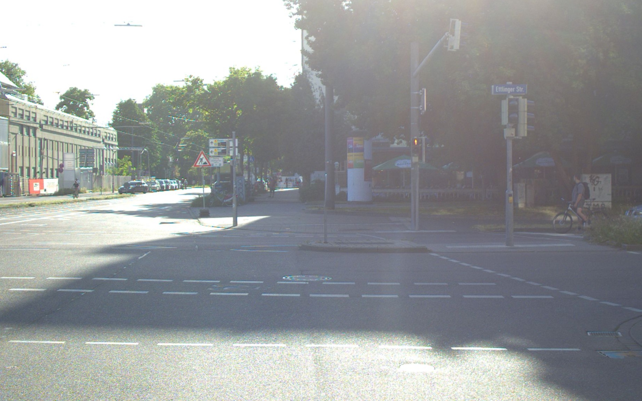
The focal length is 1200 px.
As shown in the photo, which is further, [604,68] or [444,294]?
[604,68]

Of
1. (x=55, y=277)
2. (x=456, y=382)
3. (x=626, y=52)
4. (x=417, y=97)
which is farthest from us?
(x=417, y=97)

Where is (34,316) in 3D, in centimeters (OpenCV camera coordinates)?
(-324, 130, 1350)

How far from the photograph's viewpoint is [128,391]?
8.95 m

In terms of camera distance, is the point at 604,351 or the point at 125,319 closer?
the point at 604,351

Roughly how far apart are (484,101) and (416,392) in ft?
117

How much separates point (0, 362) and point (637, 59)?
35.3m

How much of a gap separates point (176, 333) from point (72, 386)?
3.30 metres

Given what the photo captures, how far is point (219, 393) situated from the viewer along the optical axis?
8930mm

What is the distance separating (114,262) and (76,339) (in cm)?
985

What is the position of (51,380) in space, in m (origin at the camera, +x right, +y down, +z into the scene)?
(-2.11, 1.40, 9.35)

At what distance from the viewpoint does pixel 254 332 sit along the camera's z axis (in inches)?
491

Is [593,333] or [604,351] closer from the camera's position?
[604,351]

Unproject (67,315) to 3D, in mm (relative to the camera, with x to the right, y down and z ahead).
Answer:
(-2890, 1306, 13638)

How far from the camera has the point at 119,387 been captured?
9.10 meters

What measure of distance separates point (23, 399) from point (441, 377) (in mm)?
3424

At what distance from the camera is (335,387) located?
362 inches

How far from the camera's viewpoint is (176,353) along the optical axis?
10.9 m

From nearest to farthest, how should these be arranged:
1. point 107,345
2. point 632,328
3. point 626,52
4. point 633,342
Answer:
point 107,345
point 633,342
point 632,328
point 626,52

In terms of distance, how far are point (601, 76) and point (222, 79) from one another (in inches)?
1541

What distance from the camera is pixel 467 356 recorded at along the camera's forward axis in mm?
11033

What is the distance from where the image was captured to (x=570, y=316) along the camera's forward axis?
47.2 ft

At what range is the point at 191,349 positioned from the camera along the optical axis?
36.7ft
